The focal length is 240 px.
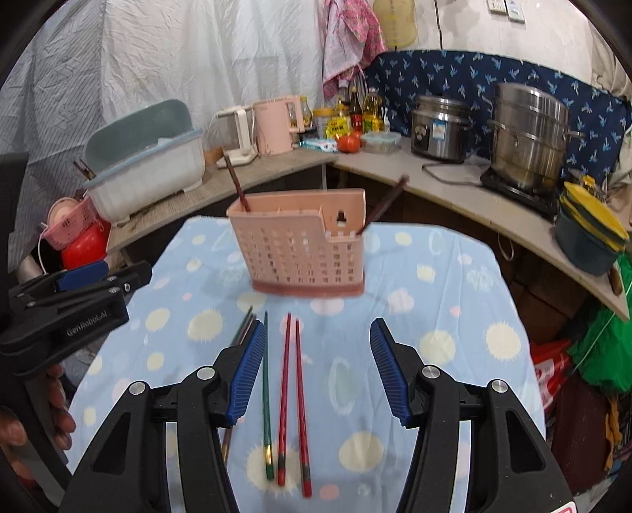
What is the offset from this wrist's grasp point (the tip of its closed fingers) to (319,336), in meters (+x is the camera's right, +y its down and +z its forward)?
(0.001, 0.059, 0.191)

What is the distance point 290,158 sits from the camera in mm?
822

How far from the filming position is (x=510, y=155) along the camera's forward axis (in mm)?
491

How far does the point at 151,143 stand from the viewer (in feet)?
2.078

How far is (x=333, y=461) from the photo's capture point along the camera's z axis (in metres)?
0.193

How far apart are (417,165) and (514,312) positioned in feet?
2.150

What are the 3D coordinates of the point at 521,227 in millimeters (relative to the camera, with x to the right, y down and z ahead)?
(507, -94, 447)

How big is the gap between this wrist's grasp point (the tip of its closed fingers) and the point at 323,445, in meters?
0.173

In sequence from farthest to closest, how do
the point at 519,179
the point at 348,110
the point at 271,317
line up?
1. the point at 348,110
2. the point at 519,179
3. the point at 271,317

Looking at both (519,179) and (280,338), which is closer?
(280,338)

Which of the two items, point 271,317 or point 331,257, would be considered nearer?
point 331,257

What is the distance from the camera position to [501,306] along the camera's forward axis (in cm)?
30.2

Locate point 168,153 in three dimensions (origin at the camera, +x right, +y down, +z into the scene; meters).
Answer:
(-0.420, -0.315, 0.543)

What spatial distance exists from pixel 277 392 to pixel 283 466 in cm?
9.3

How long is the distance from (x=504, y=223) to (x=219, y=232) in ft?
2.239

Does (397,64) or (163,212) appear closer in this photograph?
(163,212)

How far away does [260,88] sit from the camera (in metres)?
0.860

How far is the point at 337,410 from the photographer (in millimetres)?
239

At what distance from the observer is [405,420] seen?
6.2 centimetres

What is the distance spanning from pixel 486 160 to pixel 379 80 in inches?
28.37

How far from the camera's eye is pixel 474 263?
38.0 cm

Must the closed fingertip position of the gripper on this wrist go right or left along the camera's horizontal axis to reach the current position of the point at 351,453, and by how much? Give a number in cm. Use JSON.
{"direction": "right", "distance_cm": 3.4}

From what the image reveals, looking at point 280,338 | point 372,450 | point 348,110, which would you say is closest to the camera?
point 372,450

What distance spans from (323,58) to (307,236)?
1180 mm

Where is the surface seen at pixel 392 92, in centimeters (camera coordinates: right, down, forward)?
(40.5, -93.9, 104.4)

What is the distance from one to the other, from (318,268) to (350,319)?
0.085 meters

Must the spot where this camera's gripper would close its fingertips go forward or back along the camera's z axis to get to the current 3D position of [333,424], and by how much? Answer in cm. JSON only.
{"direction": "forward", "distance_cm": 9.8}
